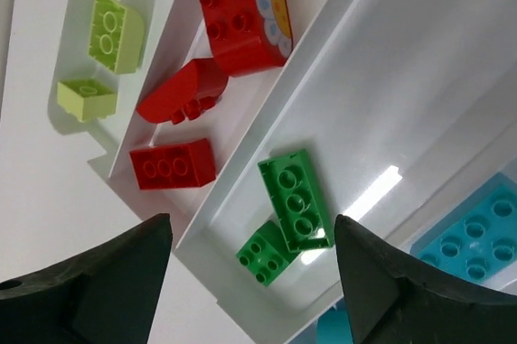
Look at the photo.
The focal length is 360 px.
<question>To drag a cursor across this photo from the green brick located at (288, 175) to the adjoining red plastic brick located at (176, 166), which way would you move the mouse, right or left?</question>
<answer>Left.</answer>
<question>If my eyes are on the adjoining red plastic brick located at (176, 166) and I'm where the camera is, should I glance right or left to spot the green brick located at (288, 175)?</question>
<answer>Right.</answer>
